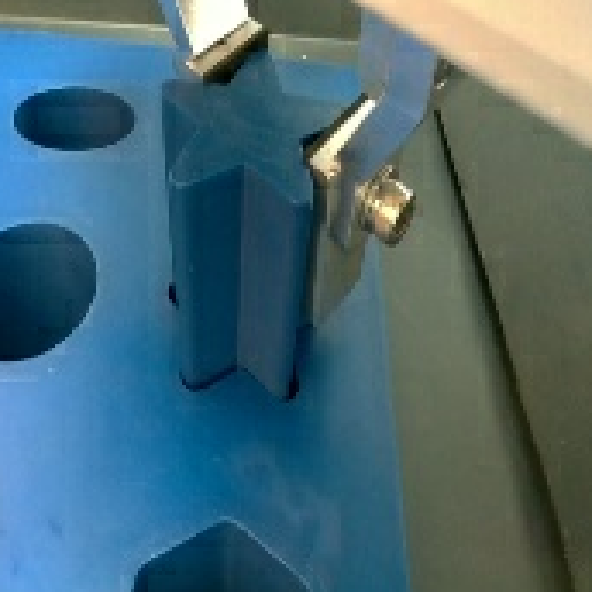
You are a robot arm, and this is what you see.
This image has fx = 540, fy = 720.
### What distance is the point at (22, 345) from the camera at, in centimetres? Digits only.
18.7

### What distance is the point at (149, 476) from the camera at, in centimetres? Digits only.
12.7

### What distance is the point at (452, 356) from the camera at, in centimetres? Digits only.
23.3

### What distance is the point at (160, 222) from the camera at, in centimetres? Digits only.
18.0

### What distance is the point at (462, 170) from the camera at, in centimetres? Digits only.
29.0

### What distance is the point at (552, 204) from the camera at, in centimetres? Digits only.
23.9

### Along the viewing direction, how far away is the point at (232, 280), in centimetres? Digits only.
12.9

### how far apart the point at (552, 204) and the point at (452, 356)
Answer in centimetres. Digits only.
6.4

